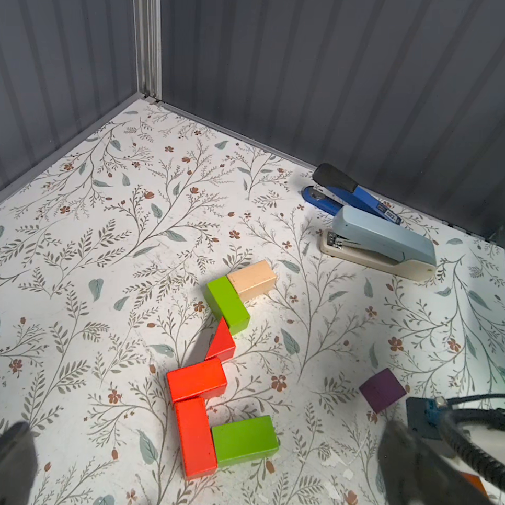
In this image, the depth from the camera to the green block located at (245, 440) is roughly 33.2 centimetres.
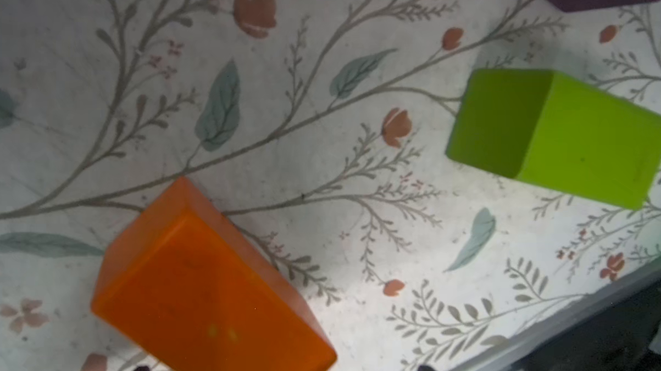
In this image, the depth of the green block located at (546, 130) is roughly 10.3 centimetres.
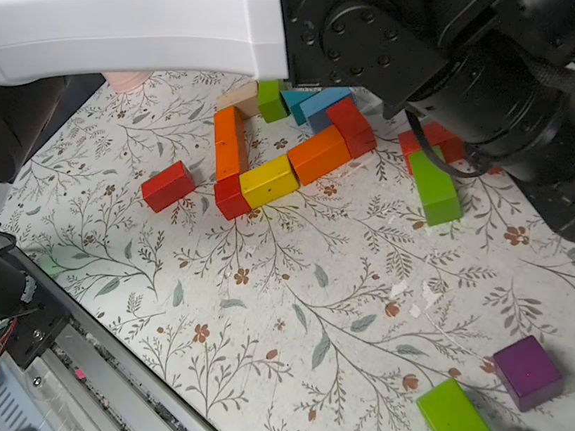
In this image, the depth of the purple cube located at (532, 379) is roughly 29.5 centimetres.
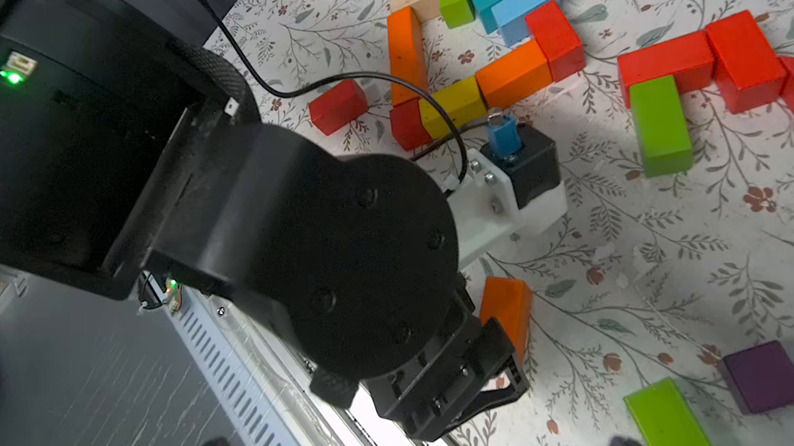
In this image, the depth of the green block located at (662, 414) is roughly 24.7 centimetres.
